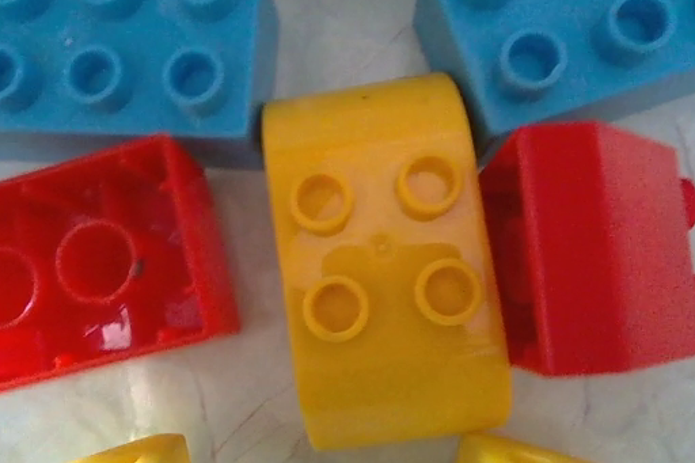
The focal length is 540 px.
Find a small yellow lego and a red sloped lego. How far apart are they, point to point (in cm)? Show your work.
Small yellow lego: at (392, 303), depth ≈ 7.5 cm
Red sloped lego: at (79, 265), depth ≈ 8.1 cm
Offset in the image plane ≈ 4.7 cm
Depth offset = 8.1 - 7.5 = 0.6 cm
Straight-line distance = √(offset in the image plane² + depth offset²) = √(4.7² + 0.6²) = 4.7 cm
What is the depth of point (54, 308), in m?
0.084
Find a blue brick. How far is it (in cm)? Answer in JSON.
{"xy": [106, 41], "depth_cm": 8.5}
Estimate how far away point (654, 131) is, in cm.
9.7
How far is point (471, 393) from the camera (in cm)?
7.5
